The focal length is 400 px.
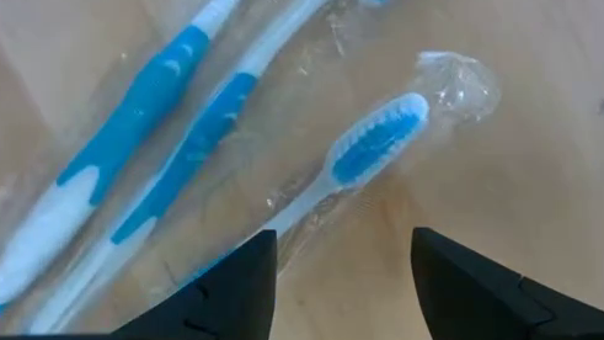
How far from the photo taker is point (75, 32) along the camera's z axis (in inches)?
4.74

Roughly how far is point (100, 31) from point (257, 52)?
0.05 m

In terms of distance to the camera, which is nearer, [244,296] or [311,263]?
[244,296]

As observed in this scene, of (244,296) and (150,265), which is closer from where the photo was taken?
(244,296)

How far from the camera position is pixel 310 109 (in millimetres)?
111

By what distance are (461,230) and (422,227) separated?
1.2 centimetres

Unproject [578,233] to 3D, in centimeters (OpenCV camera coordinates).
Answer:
(7.5, 1.7, 10.4)

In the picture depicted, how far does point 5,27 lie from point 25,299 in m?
0.09

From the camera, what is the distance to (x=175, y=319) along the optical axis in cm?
6.0

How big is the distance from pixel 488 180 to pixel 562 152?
0.02 meters

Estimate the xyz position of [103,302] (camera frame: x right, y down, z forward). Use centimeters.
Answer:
(-6.3, 4.2, 12.7)

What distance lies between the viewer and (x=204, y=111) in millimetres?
112

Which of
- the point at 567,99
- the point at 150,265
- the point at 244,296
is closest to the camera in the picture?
the point at 244,296

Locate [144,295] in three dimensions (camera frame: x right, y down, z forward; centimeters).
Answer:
(-4.9, 3.9, 12.6)

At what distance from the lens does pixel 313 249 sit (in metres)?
0.12

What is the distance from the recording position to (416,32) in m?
0.10

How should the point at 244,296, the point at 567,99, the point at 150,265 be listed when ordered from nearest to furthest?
1. the point at 244,296
2. the point at 567,99
3. the point at 150,265

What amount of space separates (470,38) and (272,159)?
2.42 inches

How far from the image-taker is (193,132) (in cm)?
11.3

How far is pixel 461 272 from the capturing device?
3.06 inches

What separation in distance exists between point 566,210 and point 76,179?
0.452ft

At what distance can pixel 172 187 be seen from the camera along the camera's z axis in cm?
11.7
